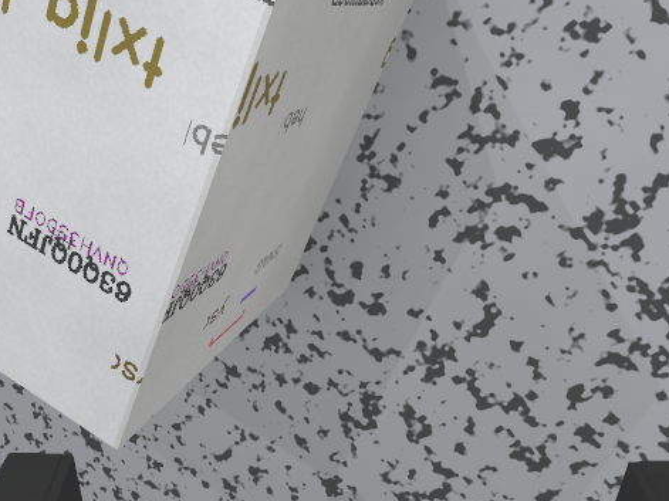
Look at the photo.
[request] Which is at less depth: the spot at <483, 13> or the box at <98, 114>?
[reply] The closer one is the box at <98, 114>.
[request] which one is more distant the spot at <137, 7> or the spot at <61, 287>
[reply] It would be the spot at <61, 287>.
[request] What's the distance to the spot at <357, 36> from the camera position?
[reply] It's about 5.7 inches away.
[request] Give me the range from the camera to the spot at <614, 73>.
[reply] Looks like 6.6 inches.
